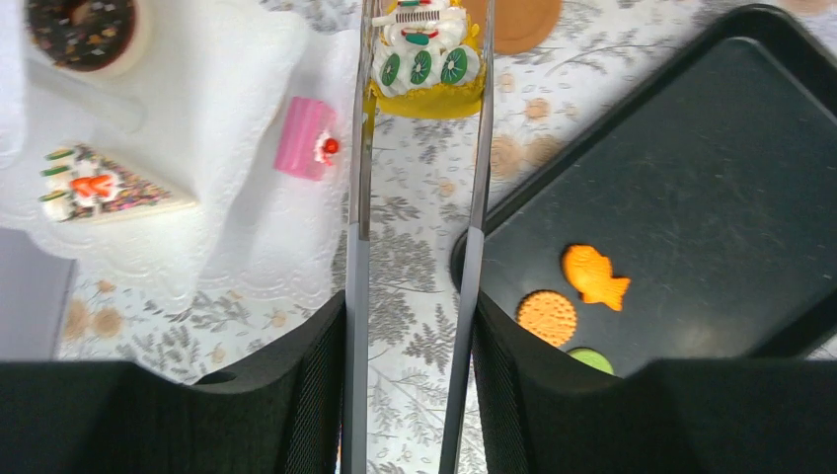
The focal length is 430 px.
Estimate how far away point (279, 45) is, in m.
0.26
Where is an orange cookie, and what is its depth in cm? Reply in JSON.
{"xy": [548, 318], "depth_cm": 35.4}
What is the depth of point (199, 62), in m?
0.25
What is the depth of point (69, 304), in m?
0.41
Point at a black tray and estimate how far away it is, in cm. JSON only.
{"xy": [690, 187], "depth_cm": 35.5}
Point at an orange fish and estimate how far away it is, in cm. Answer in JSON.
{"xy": [588, 269], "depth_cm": 35.0}
